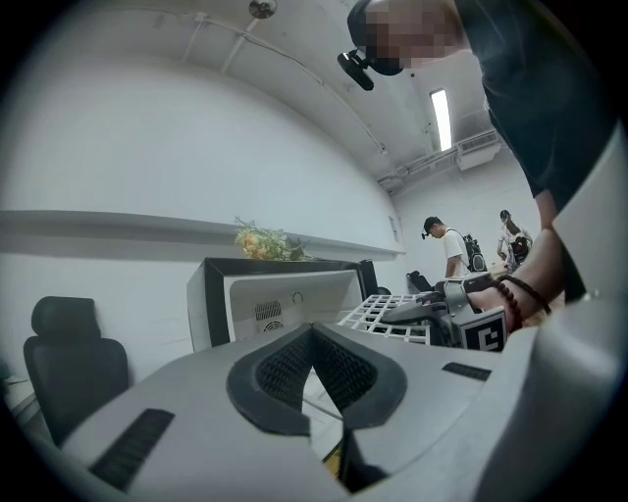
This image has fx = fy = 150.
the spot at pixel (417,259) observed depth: 283 cm
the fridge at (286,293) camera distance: 48 cm
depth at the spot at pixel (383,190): 299 cm
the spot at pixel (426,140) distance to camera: 195 cm
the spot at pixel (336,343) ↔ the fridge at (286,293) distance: 42 cm
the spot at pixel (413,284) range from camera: 260 cm
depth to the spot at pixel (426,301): 19 cm
